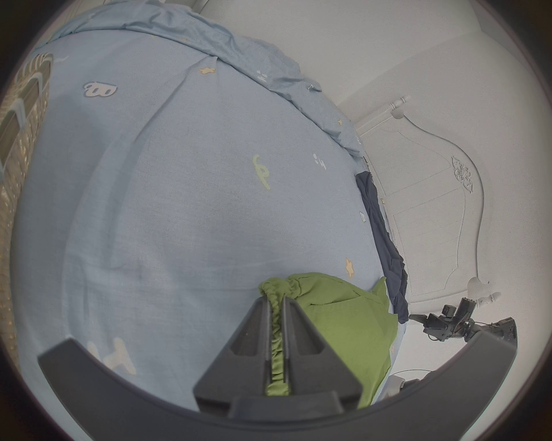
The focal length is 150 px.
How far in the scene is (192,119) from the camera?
13.7 cm

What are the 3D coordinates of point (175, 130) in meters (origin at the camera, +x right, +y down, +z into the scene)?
(-0.102, -0.091, 0.119)

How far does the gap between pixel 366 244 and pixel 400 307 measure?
0.337 metres

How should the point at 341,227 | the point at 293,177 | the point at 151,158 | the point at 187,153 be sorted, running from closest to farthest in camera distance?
the point at 151,158, the point at 187,153, the point at 293,177, the point at 341,227

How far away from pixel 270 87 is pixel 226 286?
1.490 feet

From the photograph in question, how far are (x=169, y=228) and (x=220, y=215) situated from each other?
4.4 cm

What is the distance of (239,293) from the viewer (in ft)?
0.370

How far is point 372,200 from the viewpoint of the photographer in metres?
0.504

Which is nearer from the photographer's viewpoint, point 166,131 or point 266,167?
point 166,131

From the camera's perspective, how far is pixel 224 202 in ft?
0.438

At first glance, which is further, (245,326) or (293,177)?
(293,177)

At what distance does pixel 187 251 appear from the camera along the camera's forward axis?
9.8 cm

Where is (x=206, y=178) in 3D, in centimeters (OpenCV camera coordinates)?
(-6.5, -4.0, 12.9)

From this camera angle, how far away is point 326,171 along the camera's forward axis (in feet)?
1.098

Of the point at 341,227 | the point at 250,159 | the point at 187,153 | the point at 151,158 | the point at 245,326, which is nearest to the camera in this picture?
the point at 245,326

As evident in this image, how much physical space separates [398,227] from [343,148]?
0.583 m

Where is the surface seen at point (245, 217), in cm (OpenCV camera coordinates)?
(-2.9, -0.4, 14.4)

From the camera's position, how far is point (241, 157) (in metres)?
0.167

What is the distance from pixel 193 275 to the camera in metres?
0.096

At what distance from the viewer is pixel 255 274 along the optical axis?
129 mm

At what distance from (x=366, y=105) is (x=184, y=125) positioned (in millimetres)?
1593

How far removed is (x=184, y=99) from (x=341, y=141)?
601 millimetres
